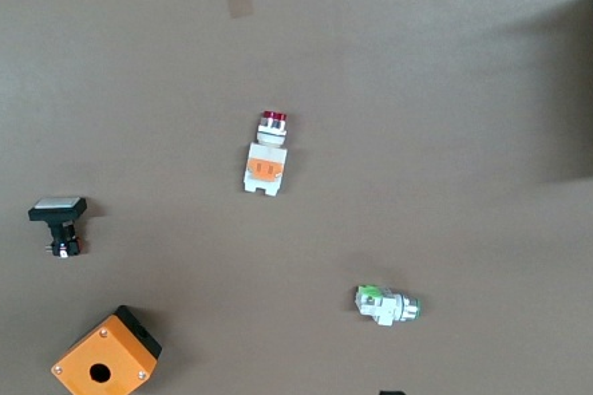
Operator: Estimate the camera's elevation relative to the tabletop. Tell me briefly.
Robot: The camera is 54.3 cm above the tabletop.
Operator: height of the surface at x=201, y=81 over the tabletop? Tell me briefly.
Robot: The surface at x=201, y=81 is 0.0 cm above the tabletop.
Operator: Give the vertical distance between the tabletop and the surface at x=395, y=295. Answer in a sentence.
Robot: Relative to the tabletop, the height of the surface at x=395, y=295 is 2.0 cm.
